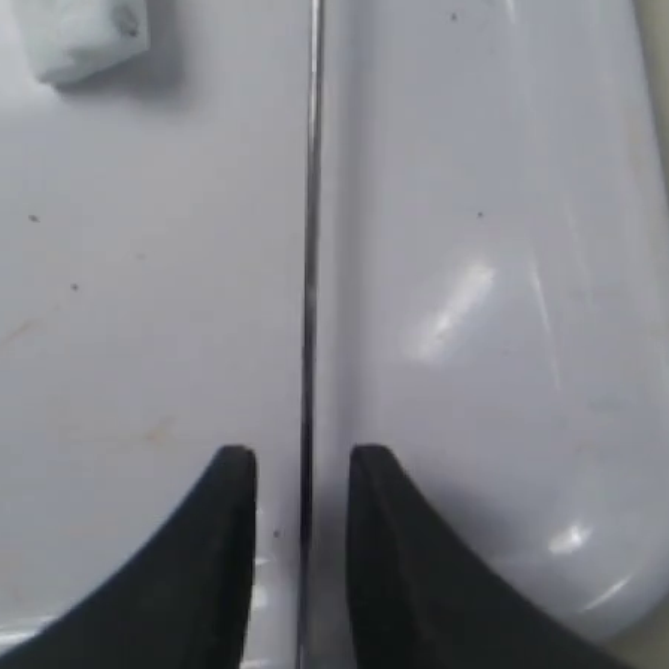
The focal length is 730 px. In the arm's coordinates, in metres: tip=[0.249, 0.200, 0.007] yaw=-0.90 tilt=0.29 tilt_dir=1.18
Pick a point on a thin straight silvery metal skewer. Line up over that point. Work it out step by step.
Thin straight silvery metal skewer: at (303, 639)
Where the gripper would land: (310, 484)
Gap right in the image ≈ 0.000 m
Gap up in the image ≈ -0.027 m
Image right, in the arm's axes = (cos(yaw), sin(yaw)) = (cos(-0.90), sin(-0.90)) = (0.622, -0.783)
Image up, in the arm's axes = (-sin(yaw), cos(yaw)) = (0.783, 0.622)
Move = gap right × image right + gap up × image up = 0.000 × (0.622, -0.783) + (-0.027) × (0.783, 0.622) = (-0.021, -0.017) m
Goal = tip + move = (0.249, 0.200) + (-0.021, -0.017) = (0.228, 0.183) m
Length of the move = √((-0.021)² + (-0.017)²) = 0.027 m
Already lined up (within 0.02 m)? 0.027 ≥ 0.02, so no
